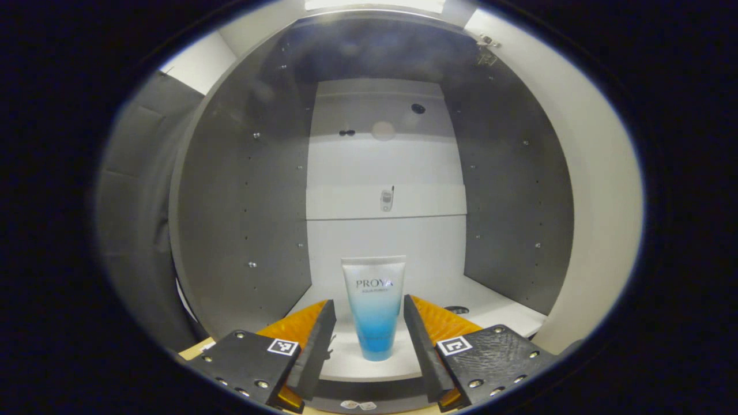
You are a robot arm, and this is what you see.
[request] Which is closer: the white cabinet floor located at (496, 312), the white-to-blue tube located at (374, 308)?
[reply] The white-to-blue tube
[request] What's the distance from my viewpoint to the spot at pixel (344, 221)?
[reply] Approximately 0.309 m
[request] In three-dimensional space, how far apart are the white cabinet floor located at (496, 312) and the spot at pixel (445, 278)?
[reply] Approximately 0.153 m
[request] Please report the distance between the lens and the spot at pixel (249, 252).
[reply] Approximately 0.139 m
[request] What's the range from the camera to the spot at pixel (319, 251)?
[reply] Approximately 0.305 m
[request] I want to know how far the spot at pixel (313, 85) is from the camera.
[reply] Approximately 0.310 m
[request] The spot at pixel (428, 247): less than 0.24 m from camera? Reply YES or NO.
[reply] NO
